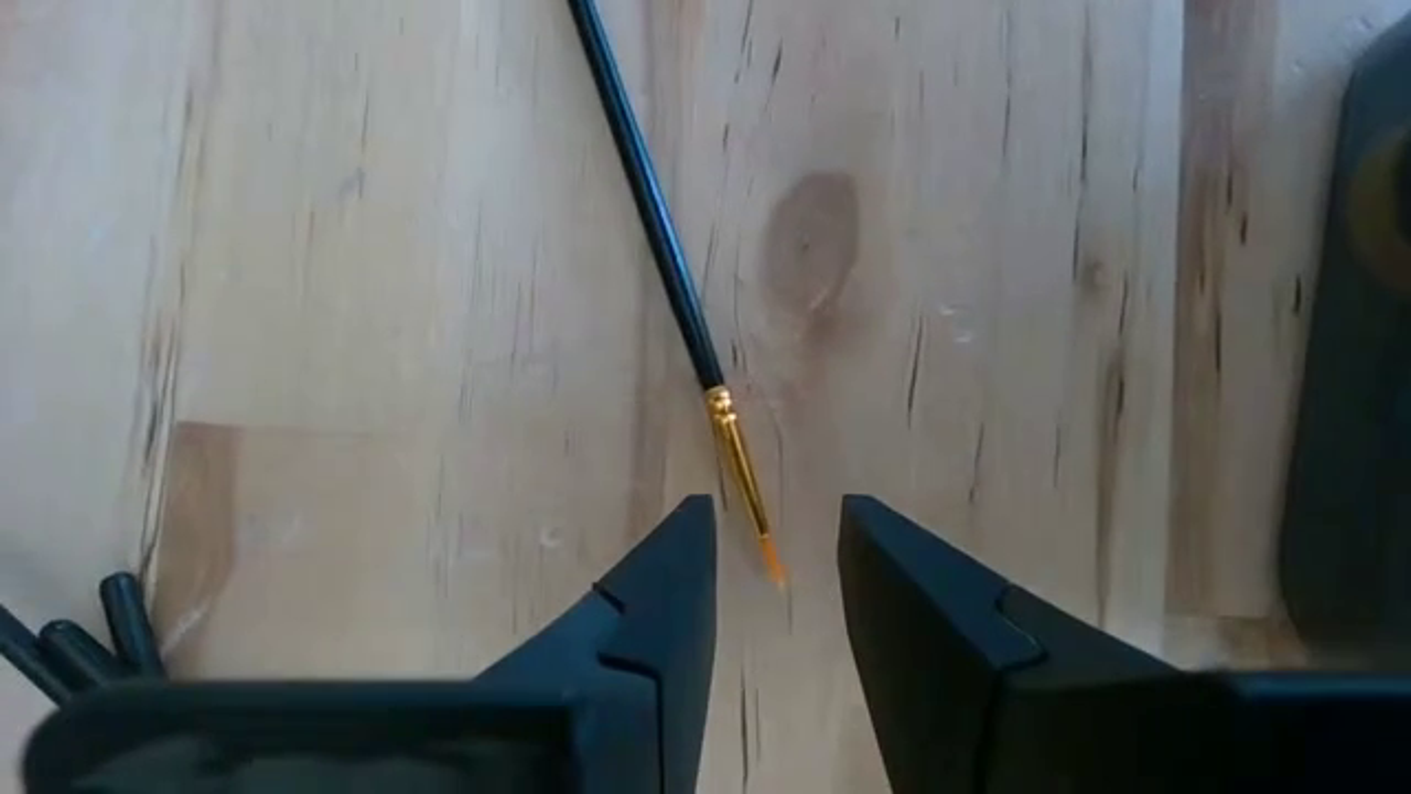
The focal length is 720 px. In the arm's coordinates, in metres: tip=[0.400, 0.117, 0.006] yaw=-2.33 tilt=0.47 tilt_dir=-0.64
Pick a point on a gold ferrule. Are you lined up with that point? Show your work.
Gold ferrule: pixel (717, 398)
Going straight down, the gripper lands at: (787, 513)
Error right in the image ≈ -0.012 m
Error up in the image ≈ 0.019 m
Image right, in the arm's axes = (cos(yaw), sin(yaw)) = (cos(-2.33), sin(-2.33)) = (-0.688, -0.725)
Image up, in the arm's axes = (-sin(yaw), cos(yaw)) = (0.725, -0.688)
Move = error right × image right + error up × image up = -0.012 × (-0.688, -0.725) + 0.019 × (0.725, -0.688) = (0.022, -0.004) m
Target = tip + move = (0.400, 0.117) + (0.022, -0.004) = (0.422, 0.113) m
Length of the move = √(0.022² + (-0.004)²) = 0.022 m
Lined up (within 0.02 m)? 0.022 ≥ 0.02, so no
